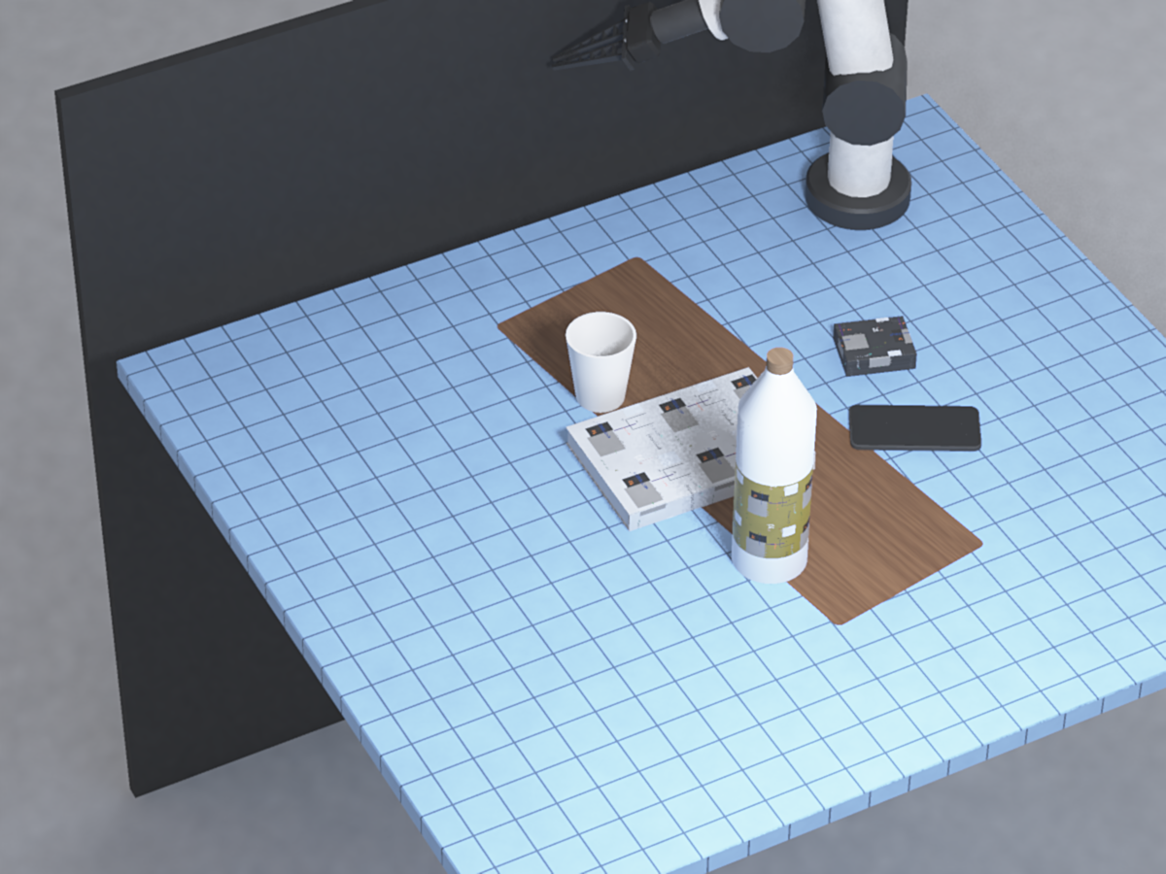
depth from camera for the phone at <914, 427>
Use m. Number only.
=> 4.65
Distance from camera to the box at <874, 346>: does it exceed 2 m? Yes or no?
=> yes
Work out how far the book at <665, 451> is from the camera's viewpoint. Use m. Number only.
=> 4.59
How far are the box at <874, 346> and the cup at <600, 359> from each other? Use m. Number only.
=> 0.36
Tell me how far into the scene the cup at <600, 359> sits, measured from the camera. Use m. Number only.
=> 4.61
